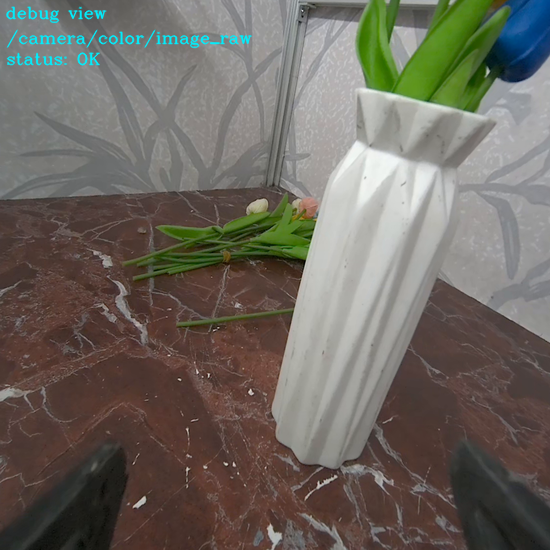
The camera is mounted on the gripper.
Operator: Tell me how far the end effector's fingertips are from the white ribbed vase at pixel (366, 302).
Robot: 0.109 meters
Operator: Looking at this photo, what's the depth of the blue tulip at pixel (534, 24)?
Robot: 0.150 meters
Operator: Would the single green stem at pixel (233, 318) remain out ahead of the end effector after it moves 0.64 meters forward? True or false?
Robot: False
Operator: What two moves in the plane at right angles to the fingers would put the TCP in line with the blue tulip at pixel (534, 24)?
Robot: Right by 0.115 meters, then up by 0.111 meters
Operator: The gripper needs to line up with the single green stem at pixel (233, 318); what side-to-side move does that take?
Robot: Left by 0.055 meters
